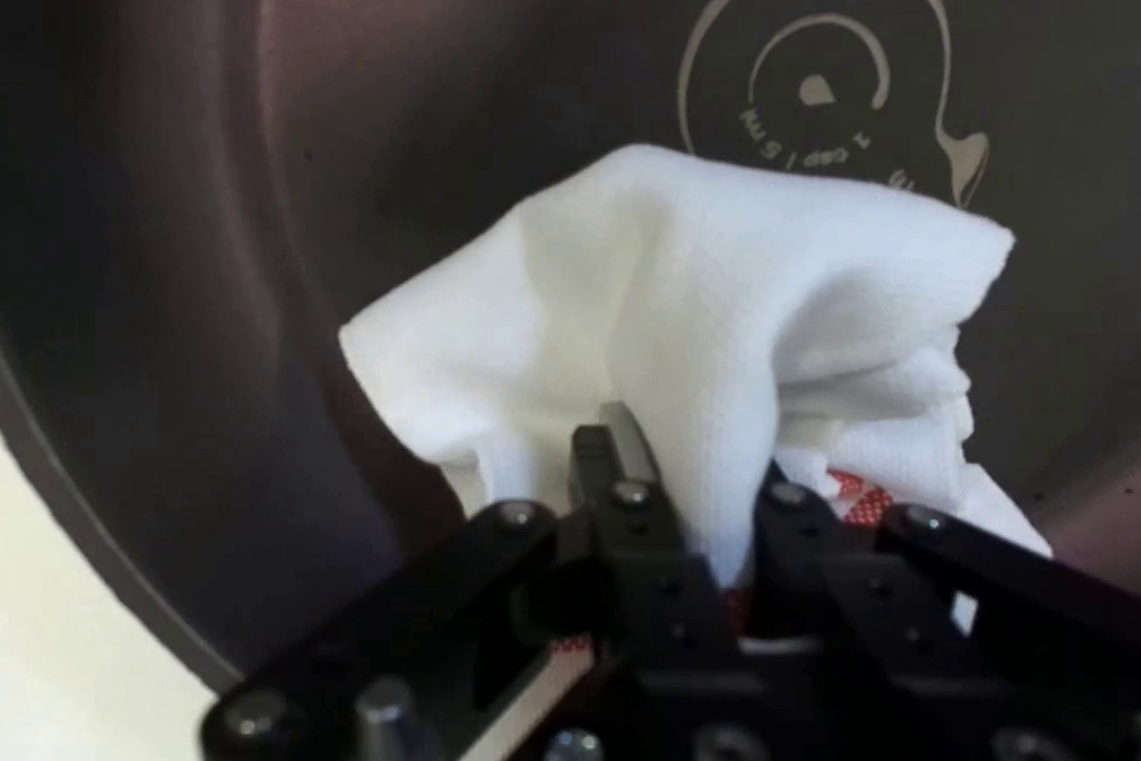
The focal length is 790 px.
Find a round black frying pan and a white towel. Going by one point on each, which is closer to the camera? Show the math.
Round black frying pan: pixel (201, 155), depth: about 16.3 cm
White towel: pixel (740, 298), depth: about 12.8 cm
Compare the depths: 12.8 < 16.3
Answer: white towel
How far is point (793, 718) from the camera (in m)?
0.076
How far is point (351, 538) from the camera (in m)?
0.178
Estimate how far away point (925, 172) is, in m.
0.175
